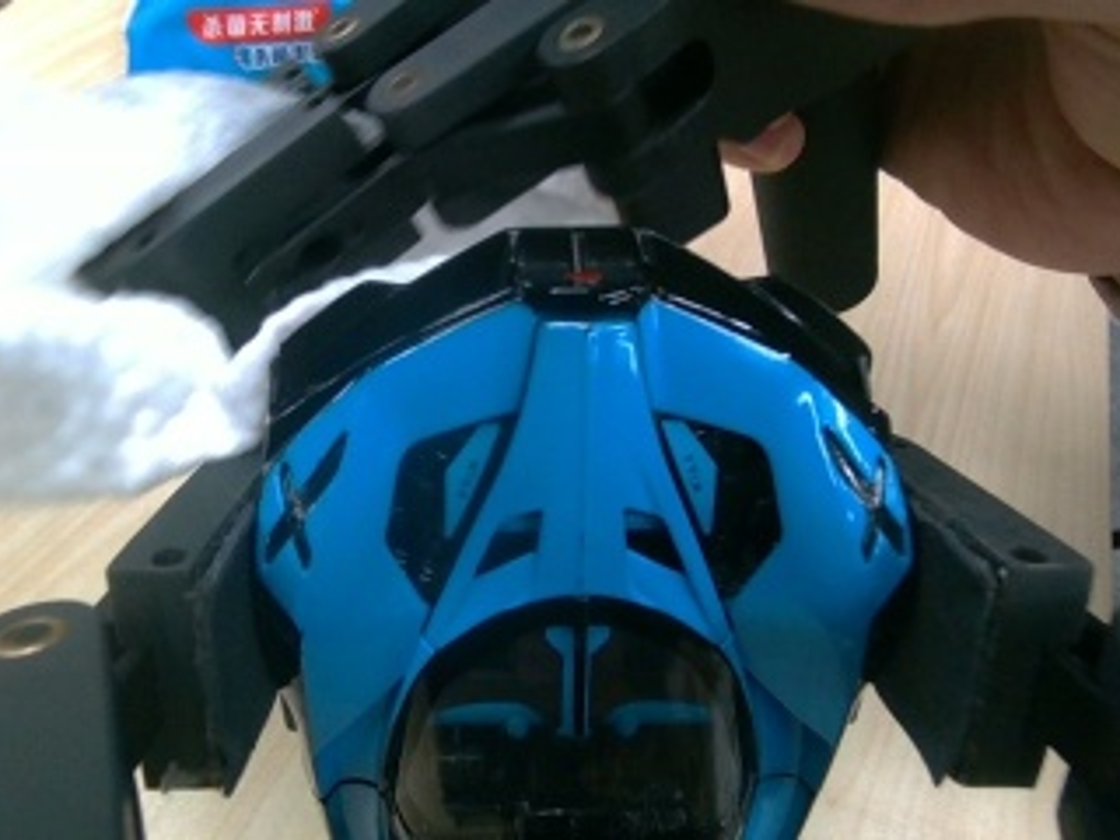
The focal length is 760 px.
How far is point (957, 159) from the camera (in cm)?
13.1
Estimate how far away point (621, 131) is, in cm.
8.4
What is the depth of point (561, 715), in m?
0.070
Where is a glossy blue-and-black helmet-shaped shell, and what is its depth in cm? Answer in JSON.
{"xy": [582, 537], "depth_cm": 6.7}
